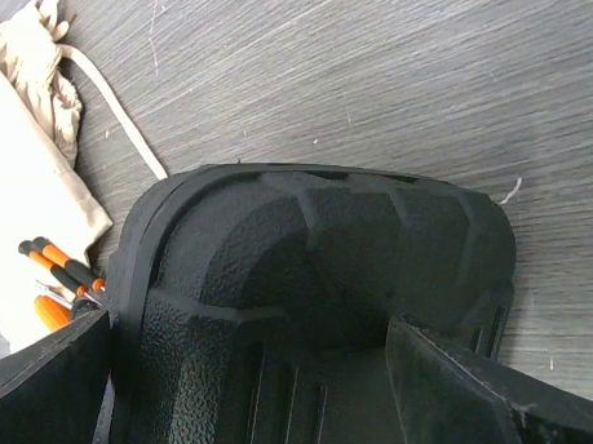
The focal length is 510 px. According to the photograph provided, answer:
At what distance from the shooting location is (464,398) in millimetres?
94

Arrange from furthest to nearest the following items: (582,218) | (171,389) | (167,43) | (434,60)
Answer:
(167,43) → (434,60) → (582,218) → (171,389)

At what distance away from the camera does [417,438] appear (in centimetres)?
12.0

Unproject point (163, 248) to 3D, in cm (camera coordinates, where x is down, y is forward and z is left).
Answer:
(0.6, 11.8, 3.1)

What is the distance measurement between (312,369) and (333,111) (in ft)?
0.536

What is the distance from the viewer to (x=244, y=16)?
11.77 inches

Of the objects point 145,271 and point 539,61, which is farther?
point 539,61

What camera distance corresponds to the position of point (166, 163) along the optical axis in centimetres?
35.3

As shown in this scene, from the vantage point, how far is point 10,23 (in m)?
0.449

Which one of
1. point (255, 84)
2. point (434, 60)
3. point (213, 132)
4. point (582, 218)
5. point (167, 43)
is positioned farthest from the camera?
point (167, 43)

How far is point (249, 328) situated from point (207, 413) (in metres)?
0.021

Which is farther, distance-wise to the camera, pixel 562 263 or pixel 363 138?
pixel 363 138

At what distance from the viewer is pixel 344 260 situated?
126mm

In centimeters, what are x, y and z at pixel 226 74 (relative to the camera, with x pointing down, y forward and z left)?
(-8.8, 31.0, 4.2)

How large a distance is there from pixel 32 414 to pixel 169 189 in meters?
0.061

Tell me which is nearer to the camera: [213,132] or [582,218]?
[582,218]

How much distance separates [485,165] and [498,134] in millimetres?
13

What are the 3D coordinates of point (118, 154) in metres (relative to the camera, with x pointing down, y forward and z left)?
(-0.053, 0.395, 0.141)

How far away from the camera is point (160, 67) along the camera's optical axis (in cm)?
35.4

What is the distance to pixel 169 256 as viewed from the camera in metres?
0.117

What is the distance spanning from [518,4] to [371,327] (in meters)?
0.143

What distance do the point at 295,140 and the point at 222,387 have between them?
0.614 ft

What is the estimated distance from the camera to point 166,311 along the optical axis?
0.366ft
